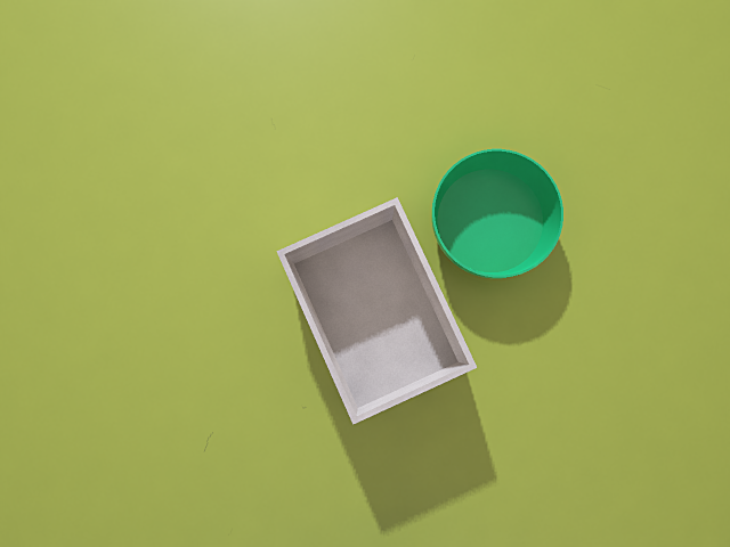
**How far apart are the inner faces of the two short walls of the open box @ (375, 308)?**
4 inches

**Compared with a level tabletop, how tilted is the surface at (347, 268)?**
0°

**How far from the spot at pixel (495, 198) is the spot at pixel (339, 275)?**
4 inches

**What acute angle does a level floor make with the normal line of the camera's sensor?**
84°

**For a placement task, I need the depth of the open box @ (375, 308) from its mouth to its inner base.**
2 inches

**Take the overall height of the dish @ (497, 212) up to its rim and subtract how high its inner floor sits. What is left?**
1 inch

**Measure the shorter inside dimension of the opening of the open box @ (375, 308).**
3 inches

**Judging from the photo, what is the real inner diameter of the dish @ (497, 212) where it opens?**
3 inches

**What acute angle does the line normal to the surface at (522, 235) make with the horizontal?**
90°

